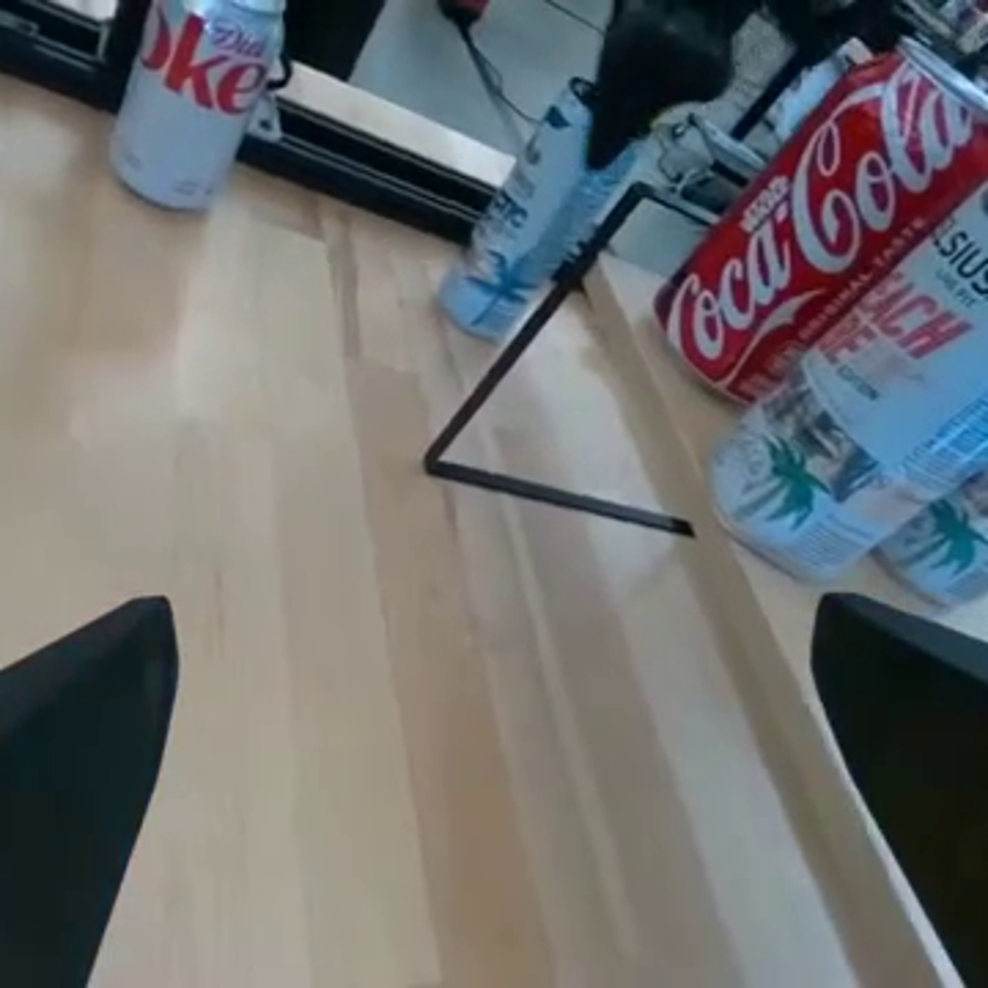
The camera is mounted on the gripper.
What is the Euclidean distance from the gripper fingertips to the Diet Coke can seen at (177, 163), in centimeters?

about 43.8 cm

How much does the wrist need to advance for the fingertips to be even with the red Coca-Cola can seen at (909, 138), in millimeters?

about 195 mm

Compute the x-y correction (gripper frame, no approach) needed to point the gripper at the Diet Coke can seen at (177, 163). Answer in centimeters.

left: 13.3 cm and up: 5.3 cm

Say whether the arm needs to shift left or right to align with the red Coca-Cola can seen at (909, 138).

right

